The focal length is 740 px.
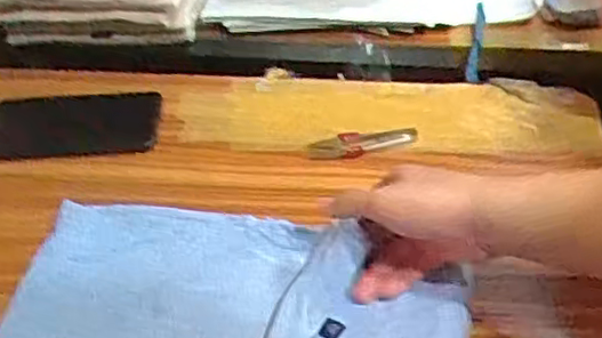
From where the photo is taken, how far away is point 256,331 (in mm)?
568

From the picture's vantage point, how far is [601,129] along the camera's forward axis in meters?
0.691

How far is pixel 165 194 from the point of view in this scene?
0.665 meters

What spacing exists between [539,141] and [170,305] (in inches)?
14.38

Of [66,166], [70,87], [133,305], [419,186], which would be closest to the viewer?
[419,186]

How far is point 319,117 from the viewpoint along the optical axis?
70.7cm

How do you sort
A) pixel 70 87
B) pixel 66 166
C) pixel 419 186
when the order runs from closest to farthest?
pixel 419 186, pixel 66 166, pixel 70 87

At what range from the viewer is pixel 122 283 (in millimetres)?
599

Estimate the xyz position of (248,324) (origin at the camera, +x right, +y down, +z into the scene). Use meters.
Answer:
(-0.040, 0.120, 0.571)

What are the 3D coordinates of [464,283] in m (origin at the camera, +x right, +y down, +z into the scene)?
(0.126, 0.089, 0.571)

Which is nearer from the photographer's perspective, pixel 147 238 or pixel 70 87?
pixel 147 238

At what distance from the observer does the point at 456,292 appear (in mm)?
568

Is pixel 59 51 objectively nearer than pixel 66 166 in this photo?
No

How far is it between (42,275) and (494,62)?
487 millimetres

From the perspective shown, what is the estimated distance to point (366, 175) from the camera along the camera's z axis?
2.184 ft

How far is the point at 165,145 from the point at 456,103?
0.284 m

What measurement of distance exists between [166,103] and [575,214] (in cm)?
43.4

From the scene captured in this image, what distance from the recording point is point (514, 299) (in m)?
0.569

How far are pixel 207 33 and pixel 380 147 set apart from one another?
10.01 inches

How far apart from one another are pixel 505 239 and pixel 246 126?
1.014ft

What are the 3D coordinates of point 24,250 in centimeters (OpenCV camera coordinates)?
(-23.6, 7.0, 63.5)

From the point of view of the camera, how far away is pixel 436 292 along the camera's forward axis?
56.7 cm

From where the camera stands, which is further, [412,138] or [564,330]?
[412,138]
